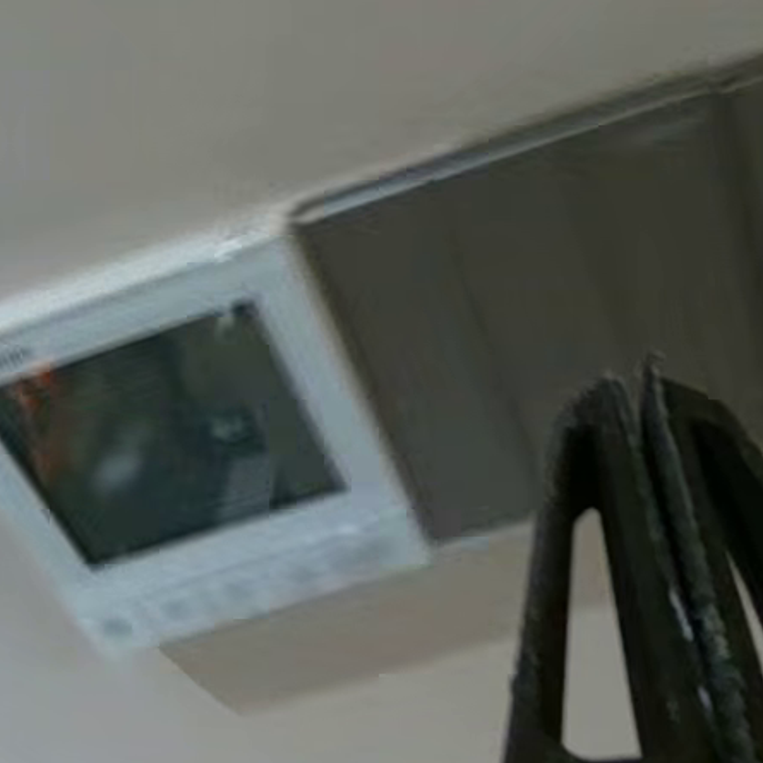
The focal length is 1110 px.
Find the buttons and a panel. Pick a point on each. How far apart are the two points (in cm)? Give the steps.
Buttons: at (240, 592), depth ≈ 25.9 cm
Panel: at (165, 436), depth ≈ 23.7 cm
Gap in the image plane ≈ 3.7 cm
Depth gap = 25.9 - 23.7 = 2.2 cm
Straight-line distance = √(gap in the image plane² + depth gap²) = √(3.7² + 2.2²) = 4.3 cm
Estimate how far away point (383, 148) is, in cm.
21.7
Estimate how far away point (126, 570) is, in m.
0.25
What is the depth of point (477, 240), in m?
0.22
